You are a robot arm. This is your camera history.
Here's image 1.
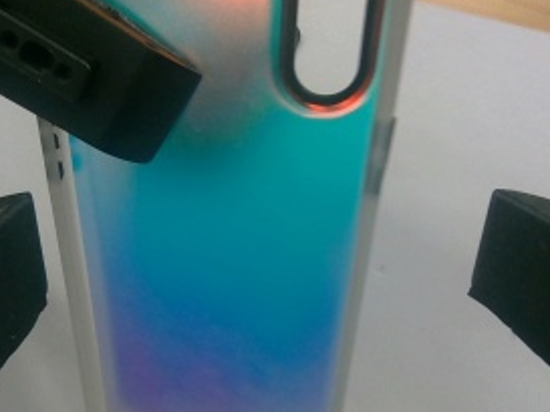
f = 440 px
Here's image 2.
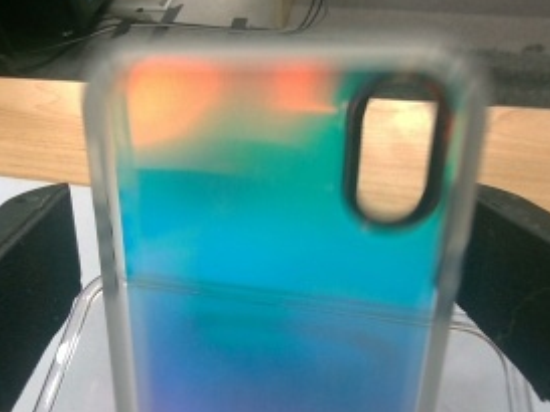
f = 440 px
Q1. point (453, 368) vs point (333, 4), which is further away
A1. point (333, 4)

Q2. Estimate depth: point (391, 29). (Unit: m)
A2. 1.501

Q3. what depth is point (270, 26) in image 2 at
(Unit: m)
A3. 1.565

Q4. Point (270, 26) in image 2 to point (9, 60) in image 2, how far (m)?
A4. 0.879

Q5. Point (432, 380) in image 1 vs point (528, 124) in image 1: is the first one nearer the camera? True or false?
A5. True

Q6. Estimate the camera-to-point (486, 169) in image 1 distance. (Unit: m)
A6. 0.268

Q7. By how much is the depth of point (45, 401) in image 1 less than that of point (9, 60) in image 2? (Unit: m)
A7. 1.112

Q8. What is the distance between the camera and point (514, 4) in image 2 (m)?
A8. 1.482

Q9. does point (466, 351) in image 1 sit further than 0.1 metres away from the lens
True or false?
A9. True

